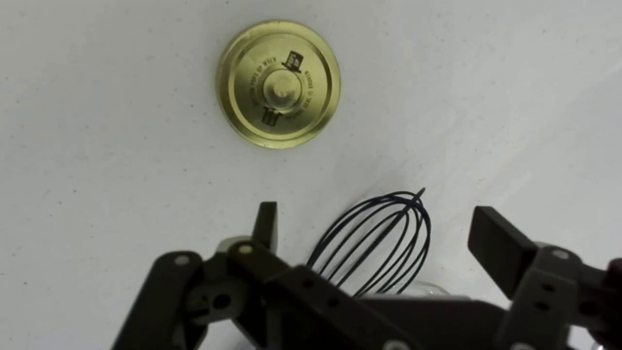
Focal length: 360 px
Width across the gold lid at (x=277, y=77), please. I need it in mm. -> around 64 millimetres
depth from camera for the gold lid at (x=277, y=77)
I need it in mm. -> around 183 millimetres
